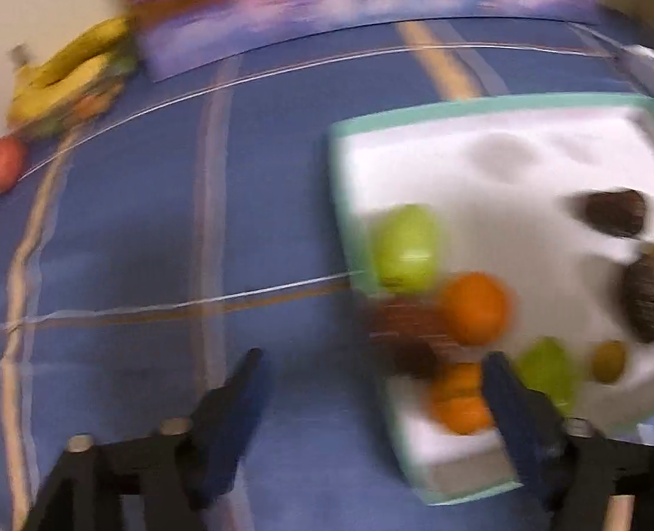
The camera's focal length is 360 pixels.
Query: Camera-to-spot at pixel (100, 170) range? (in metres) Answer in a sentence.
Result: The distance from the camera to the spot at pixel (100, 170) is 0.315 m.
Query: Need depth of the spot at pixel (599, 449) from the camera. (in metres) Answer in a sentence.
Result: The distance between the lens and the spot at pixel (599, 449) is 0.056 m.
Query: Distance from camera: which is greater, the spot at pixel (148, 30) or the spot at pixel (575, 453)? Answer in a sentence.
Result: Between the spot at pixel (148, 30) and the spot at pixel (575, 453), the more distant from the lens is the spot at pixel (148, 30).
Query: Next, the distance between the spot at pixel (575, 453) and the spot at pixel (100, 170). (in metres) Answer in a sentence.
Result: The estimated distance from the spot at pixel (100, 170) to the spot at pixel (575, 453) is 0.415 m.
